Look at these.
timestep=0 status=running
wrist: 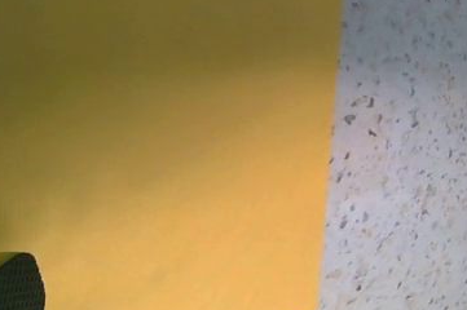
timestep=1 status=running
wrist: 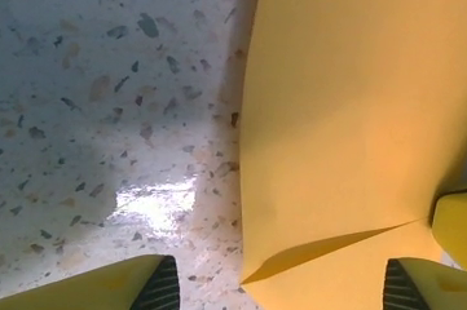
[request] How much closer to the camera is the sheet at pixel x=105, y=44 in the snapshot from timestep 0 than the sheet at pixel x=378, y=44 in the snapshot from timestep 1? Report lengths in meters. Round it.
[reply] 0.02 m.
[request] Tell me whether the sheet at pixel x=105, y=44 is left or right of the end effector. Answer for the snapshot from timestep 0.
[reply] Left.
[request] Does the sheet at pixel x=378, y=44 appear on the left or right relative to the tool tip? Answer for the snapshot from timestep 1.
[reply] Right.
